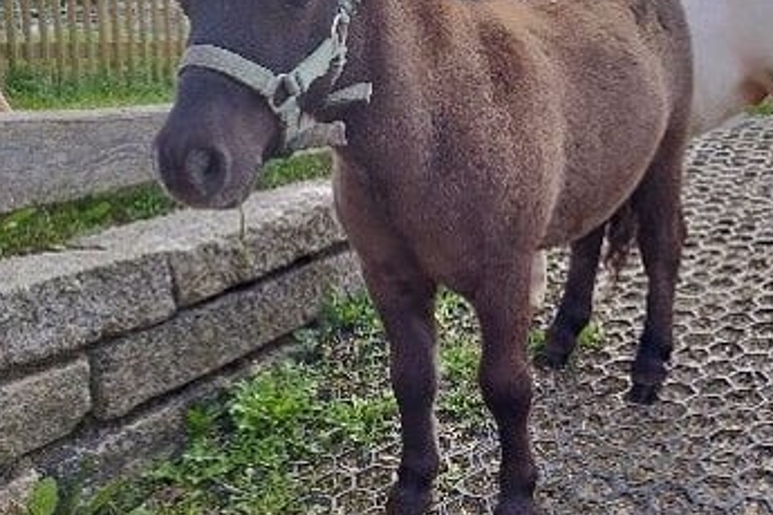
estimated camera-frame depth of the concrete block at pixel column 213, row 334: 1.704 metres.
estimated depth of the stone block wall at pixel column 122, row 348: 1.588 metres.
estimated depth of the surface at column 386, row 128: 1.345 metres.
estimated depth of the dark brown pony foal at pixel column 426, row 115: 1.373 metres.
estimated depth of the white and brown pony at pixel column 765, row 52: 1.725 metres.
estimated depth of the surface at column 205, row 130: 1.138 metres.
